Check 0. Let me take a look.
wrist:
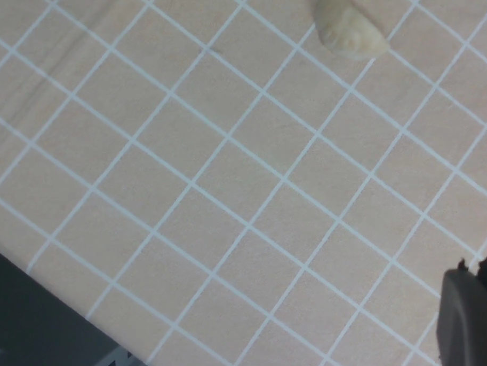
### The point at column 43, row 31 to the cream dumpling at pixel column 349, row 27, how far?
about 207 mm

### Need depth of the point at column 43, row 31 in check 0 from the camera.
about 336 mm

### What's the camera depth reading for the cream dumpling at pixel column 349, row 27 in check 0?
about 338 mm

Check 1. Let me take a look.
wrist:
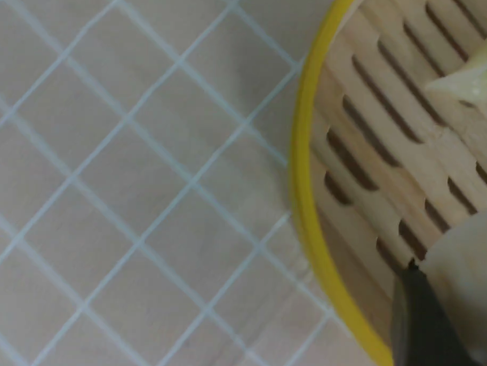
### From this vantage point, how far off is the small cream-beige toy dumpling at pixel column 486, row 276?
about 108 mm

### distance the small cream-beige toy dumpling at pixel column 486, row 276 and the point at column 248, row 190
about 162 mm

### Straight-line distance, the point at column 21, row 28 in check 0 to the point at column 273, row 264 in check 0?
about 229 mm

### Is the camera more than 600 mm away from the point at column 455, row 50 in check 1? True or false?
false

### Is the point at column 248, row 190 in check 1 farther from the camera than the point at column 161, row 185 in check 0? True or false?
false

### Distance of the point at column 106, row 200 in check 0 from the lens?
about 328 mm

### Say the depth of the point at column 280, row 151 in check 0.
about 334 mm

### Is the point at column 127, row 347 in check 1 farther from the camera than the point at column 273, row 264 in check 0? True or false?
false

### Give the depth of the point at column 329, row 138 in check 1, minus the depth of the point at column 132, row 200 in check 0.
-94 mm

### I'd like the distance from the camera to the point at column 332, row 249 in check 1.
about 229 mm

